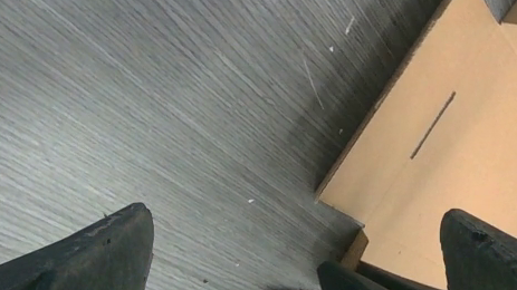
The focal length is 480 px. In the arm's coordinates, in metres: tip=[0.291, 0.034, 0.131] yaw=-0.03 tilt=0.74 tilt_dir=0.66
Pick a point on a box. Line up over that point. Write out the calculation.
Box: pixel (488, 119)
Going straight down, the gripper lands at: (158, 108)
Offset right in the image ~ 0.270 m
Offset up in the image ~ -0.061 m
Image right, in the arm's axes = (cos(yaw), sin(yaw)) = (cos(-0.03), sin(-0.03)) = (1.000, -0.030)
Image up, in the arm's axes = (-sin(yaw), cos(yaw)) = (0.030, 1.000)
Move = offset right * image right + offset up * image up = 0.270 * (1.000, -0.030) + (-0.061) * (0.030, 1.000) = (0.268, -0.069) m
Target = tip + move = (0.291, 0.034) + (0.268, -0.069) = (0.559, -0.035) m
Distance to move = sqrt(0.268**2 + (-0.069)**2) = 0.277 m
Lined up before the move (within 0.02 m)? 0.277 >= 0.02, so no
